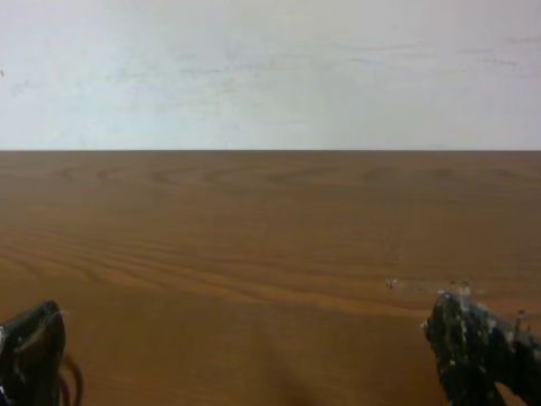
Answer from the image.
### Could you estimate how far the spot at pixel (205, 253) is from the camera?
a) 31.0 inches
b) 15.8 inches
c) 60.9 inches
b)

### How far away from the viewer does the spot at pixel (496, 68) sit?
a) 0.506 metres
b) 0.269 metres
a)

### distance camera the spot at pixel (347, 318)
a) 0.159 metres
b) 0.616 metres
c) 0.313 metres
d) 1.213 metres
c)

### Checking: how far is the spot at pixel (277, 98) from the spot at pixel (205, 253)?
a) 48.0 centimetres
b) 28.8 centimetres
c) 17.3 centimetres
b)

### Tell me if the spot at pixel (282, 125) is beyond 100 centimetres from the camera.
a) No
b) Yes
a)

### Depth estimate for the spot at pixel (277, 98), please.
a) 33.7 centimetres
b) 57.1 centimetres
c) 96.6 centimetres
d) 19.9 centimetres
b)

